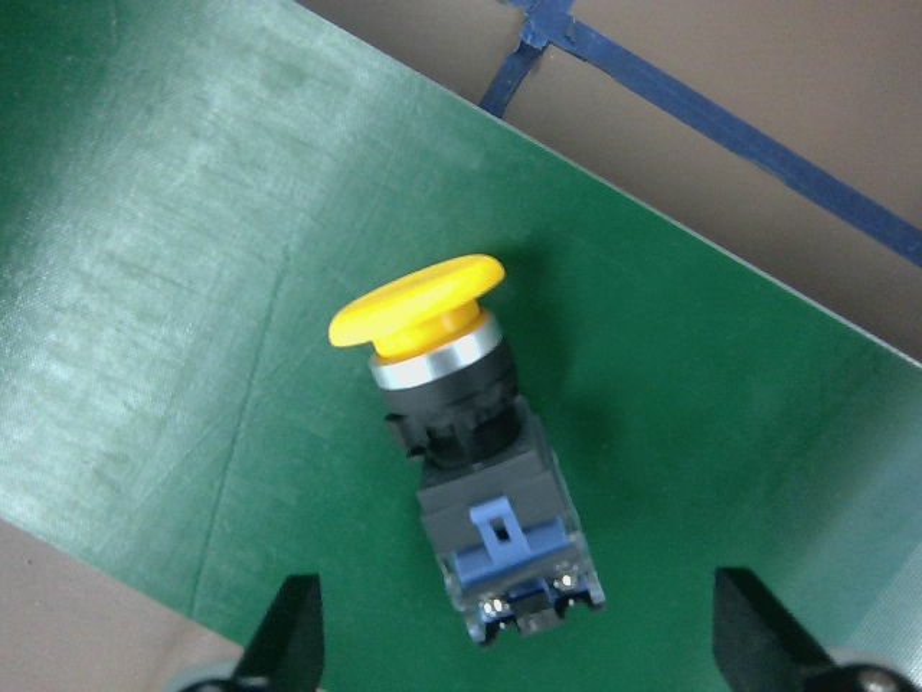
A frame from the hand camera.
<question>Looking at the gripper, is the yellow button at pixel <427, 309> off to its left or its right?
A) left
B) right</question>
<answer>A) left</answer>
